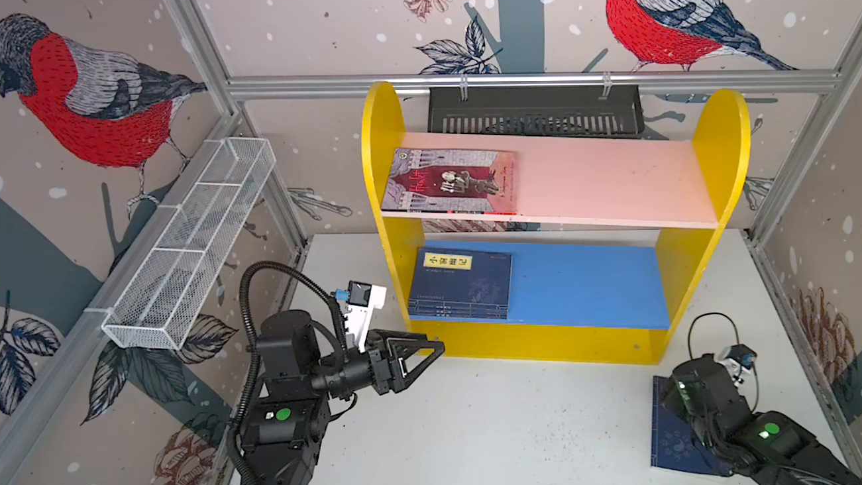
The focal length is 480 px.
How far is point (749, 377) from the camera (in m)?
0.70
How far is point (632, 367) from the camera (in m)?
0.98
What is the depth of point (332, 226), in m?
1.24
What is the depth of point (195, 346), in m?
0.88
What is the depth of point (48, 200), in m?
0.61
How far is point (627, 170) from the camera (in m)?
0.76
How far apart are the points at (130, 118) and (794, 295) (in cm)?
133.4
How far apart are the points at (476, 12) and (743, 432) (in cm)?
80.5
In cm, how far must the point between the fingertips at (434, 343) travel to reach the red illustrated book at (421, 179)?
24.8
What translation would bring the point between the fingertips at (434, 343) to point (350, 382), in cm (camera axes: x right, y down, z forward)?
-9.8, 4.0, -7.5
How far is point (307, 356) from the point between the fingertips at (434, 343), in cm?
17.8
